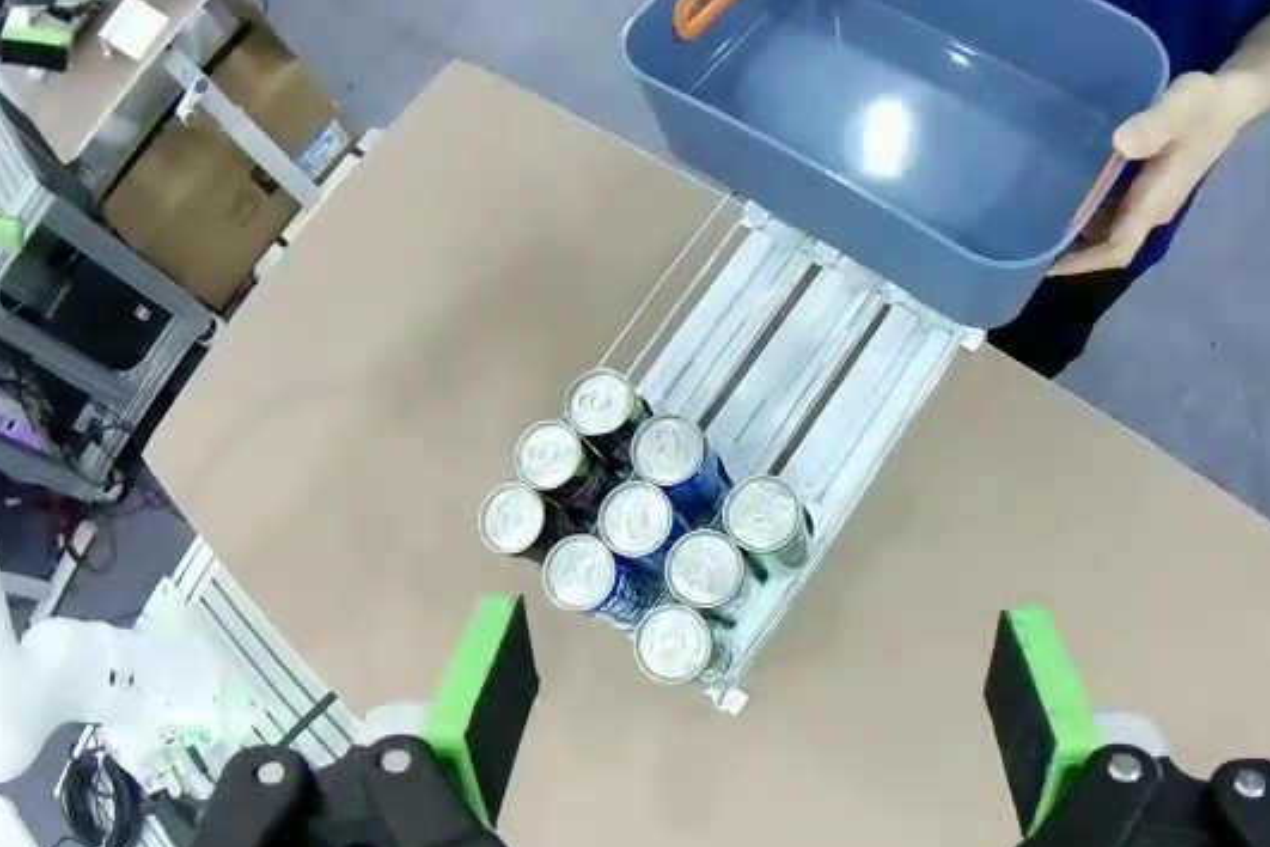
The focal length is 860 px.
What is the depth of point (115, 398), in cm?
162.9
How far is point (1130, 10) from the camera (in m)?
0.513
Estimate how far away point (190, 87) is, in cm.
144.2
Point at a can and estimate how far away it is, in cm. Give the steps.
Pixel: (587, 577)
Opposite edges: (578, 611), (615, 558)
Size in pixels = √((615 - 578)² + (611 - 558)²) = 65 px
True size ≈ 4.4 cm
Distance from the camera = focal length × true size / size in pixels = 860 × 4.4 / 65 = 58.2 cm
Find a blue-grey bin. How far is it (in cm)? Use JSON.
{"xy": [883, 80], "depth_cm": 54.9}
